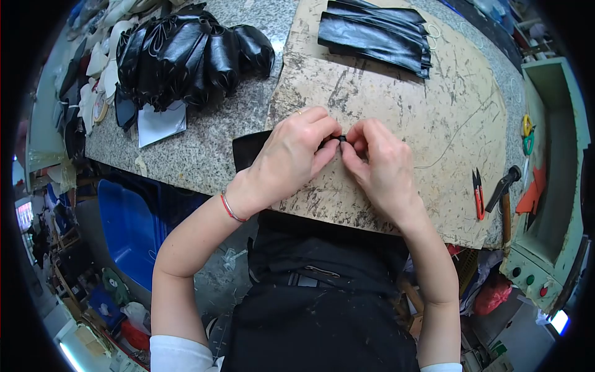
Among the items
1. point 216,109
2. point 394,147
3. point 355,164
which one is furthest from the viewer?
point 216,109

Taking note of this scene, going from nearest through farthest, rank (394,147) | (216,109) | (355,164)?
(394,147) < (355,164) < (216,109)

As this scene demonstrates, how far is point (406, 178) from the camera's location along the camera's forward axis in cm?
18.6

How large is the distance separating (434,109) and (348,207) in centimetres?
20.3

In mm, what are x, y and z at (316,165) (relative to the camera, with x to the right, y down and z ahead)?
(16, -27, 207)

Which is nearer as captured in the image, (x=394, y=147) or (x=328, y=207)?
(x=394, y=147)

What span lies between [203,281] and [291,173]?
134.9cm

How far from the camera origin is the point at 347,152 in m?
0.220

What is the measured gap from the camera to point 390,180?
0.597 feet

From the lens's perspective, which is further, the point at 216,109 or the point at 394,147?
the point at 216,109

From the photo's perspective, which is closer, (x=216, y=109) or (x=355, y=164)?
(x=355, y=164)

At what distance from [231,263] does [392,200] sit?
1136 millimetres

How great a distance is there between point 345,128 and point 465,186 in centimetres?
23.7

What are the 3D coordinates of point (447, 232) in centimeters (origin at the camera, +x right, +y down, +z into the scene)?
(25.6, 7.4, 25.7)

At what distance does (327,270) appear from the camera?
28.3cm

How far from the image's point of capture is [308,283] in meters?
0.292

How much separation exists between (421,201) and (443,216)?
0.110 metres

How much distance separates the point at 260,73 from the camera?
22.4cm

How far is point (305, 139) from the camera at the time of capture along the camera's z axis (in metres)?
0.169

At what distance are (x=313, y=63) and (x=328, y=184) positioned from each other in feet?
0.555

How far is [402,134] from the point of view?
0.760 ft

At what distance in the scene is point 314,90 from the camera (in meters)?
0.227

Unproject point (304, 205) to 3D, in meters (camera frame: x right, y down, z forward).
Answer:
(0.003, 0.022, 0.261)
